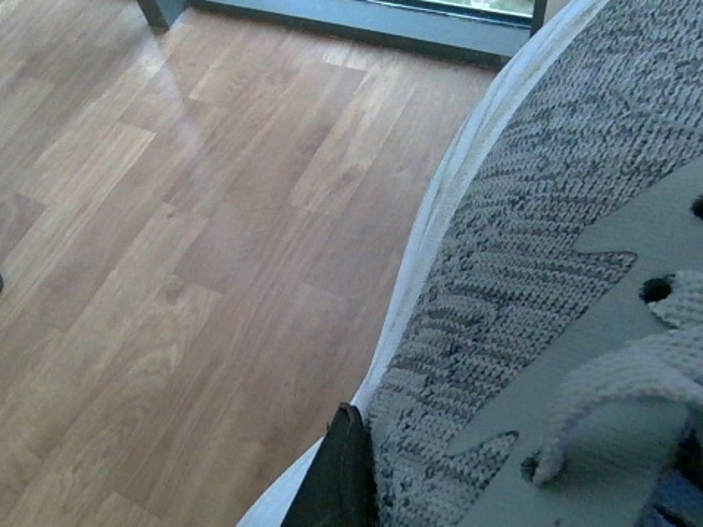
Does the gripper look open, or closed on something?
closed on a shoe
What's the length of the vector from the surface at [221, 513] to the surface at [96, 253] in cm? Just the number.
48.5
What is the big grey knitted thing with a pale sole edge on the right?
a sneaker
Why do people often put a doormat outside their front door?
So that people can wipe dirt off their shoes before coming in.
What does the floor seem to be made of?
wood or wood-look planks
